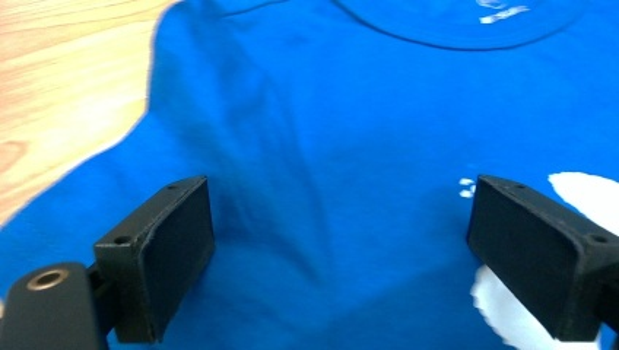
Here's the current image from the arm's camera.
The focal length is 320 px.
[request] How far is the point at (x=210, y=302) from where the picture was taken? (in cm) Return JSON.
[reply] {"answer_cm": 8.2}
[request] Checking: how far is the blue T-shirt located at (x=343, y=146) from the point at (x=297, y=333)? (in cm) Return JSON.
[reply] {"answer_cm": 5.6}
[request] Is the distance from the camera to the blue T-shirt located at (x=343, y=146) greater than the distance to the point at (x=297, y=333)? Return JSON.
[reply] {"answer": true}
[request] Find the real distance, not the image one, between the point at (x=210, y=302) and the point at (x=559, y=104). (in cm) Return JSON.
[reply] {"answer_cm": 13.4}
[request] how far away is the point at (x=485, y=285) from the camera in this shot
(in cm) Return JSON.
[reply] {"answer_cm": 8.4}
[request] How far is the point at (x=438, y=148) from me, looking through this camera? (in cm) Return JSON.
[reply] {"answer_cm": 10.3}
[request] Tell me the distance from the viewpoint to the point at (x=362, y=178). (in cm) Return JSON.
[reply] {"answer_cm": 9.7}
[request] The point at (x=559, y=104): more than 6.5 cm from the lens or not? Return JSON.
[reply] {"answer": true}
